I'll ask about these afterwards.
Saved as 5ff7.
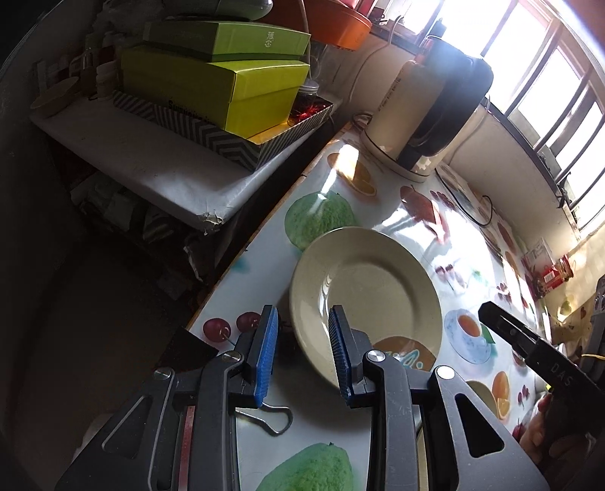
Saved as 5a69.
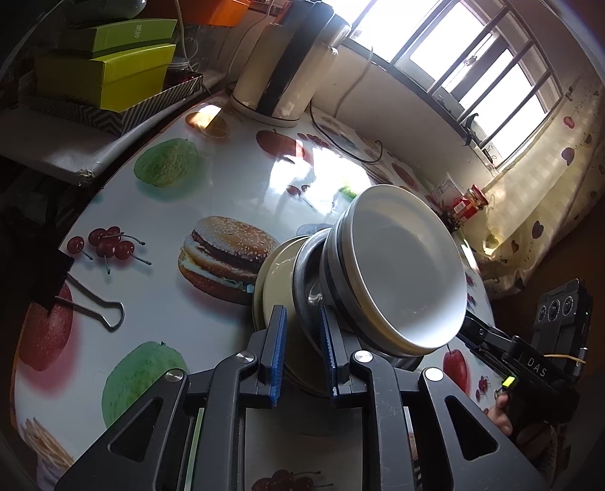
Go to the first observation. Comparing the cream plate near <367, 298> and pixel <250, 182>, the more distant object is pixel <250, 182>.
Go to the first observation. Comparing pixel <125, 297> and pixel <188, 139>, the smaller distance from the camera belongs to pixel <188, 139>.
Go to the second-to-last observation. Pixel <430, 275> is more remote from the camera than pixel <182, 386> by 17.2 centimetres.
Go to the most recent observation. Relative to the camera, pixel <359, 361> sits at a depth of 7.2 centimetres.
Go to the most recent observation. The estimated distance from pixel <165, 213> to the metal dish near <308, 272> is 14.4 centimetres.
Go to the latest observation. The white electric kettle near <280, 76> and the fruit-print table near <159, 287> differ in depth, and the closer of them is the fruit-print table.
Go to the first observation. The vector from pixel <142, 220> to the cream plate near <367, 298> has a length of 47.8 centimetres.
